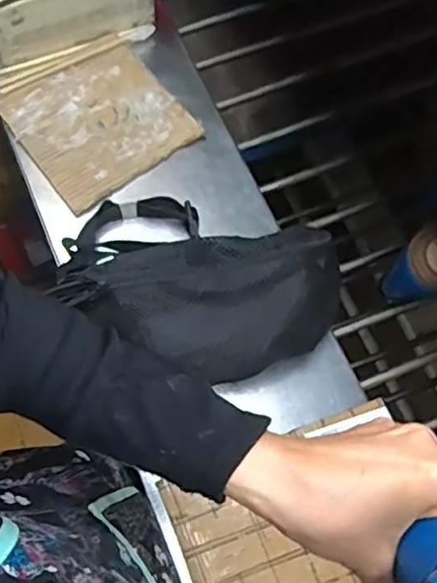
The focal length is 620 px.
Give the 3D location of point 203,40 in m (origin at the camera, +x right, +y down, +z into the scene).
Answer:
(-0.026, -0.327, 0.864)

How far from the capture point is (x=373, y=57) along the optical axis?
874mm

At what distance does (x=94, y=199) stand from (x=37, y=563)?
19.63 inches

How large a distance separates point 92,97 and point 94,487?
1.572 feet

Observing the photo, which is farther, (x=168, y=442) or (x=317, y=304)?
(x=317, y=304)

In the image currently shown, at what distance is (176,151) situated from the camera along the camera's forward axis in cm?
72.9

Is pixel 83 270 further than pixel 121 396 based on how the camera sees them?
Yes

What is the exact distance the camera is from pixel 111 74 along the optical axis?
75.8cm

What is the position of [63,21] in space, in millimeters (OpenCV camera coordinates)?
(-185, -312, 744)

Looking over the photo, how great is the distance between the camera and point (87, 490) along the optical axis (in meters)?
0.441

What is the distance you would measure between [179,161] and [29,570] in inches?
21.90

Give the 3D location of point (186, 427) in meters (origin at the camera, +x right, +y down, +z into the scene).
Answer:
(-0.016, 0.068, 0.300)

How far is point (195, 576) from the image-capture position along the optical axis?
540 mm

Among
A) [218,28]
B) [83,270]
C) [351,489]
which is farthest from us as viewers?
[218,28]

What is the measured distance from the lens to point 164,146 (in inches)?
28.61

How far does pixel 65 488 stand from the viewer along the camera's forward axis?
429mm

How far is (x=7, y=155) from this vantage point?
99.6cm

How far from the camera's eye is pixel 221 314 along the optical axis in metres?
0.573

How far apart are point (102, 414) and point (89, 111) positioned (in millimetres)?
506

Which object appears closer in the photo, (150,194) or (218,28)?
(150,194)

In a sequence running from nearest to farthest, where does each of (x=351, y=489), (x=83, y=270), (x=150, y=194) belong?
1. (x=351, y=489)
2. (x=83, y=270)
3. (x=150, y=194)

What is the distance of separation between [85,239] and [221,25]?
0.388 metres

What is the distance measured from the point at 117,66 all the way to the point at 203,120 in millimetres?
123
